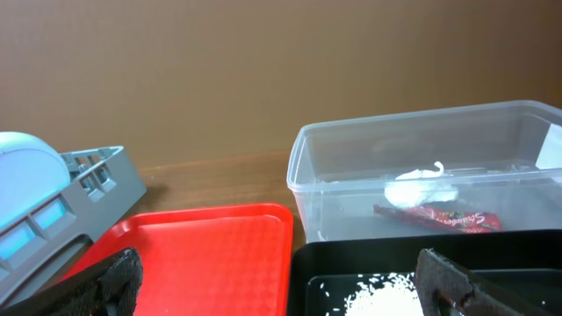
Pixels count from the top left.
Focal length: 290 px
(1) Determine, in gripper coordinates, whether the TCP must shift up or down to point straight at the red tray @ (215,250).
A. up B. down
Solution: B.
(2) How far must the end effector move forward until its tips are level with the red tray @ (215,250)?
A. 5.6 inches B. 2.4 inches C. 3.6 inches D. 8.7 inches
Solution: D.
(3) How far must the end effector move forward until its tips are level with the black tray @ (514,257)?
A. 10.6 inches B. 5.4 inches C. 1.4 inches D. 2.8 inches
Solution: B.
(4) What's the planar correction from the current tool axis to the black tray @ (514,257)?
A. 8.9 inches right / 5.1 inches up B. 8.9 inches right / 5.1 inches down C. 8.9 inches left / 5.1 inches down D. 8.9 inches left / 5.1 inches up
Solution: B.
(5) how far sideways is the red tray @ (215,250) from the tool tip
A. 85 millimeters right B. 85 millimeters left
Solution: B.
